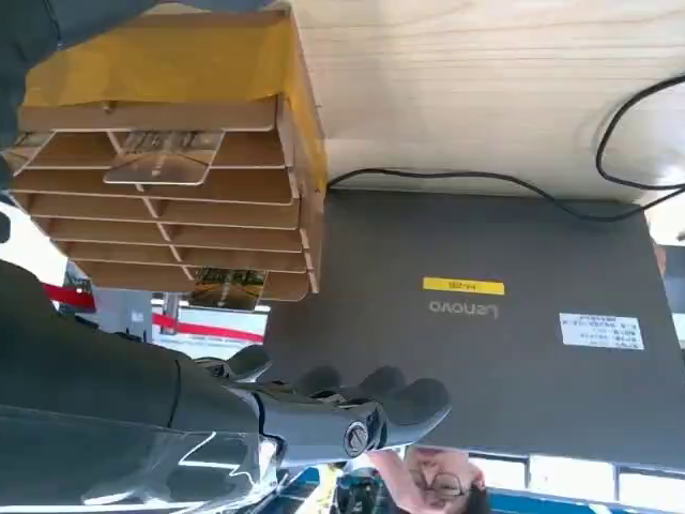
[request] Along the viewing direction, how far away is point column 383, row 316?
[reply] 408 millimeters
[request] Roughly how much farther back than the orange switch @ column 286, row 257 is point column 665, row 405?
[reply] I can't find the orange switch in this picture.
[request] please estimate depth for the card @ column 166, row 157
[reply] 221 millimeters
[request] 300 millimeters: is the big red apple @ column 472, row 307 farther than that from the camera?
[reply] This image doesn't seem to have a big red apple in it.
